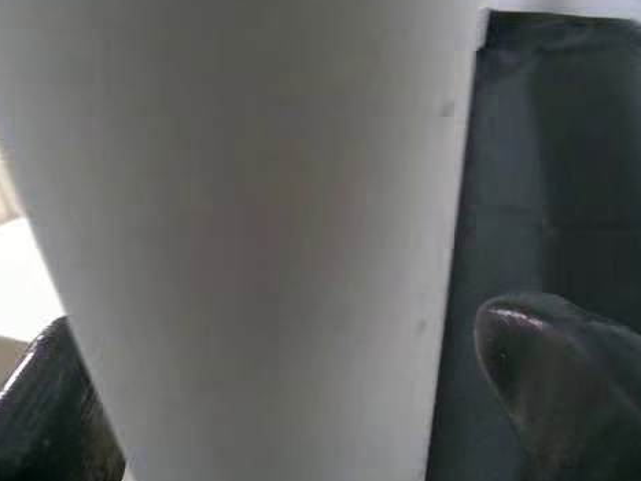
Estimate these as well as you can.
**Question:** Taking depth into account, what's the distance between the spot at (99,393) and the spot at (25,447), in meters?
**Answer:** Around 0.010 meters.

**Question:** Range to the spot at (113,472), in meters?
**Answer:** Around 0.069 meters.

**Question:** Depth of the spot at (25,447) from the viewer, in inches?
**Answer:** Around 2.2 inches.

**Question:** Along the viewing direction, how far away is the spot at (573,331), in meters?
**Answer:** Around 0.078 meters.

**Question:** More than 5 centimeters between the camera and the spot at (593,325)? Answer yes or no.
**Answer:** Yes.

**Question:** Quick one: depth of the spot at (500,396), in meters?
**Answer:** Around 0.096 meters.

